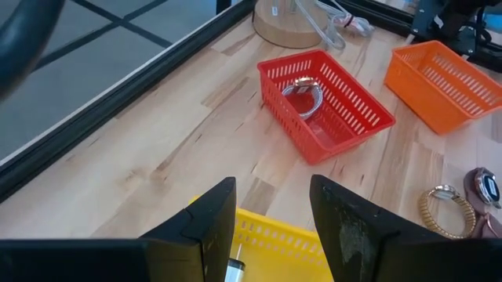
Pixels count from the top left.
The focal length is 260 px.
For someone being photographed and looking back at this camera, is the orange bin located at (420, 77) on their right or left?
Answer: left
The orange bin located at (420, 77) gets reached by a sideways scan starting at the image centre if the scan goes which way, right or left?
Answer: right
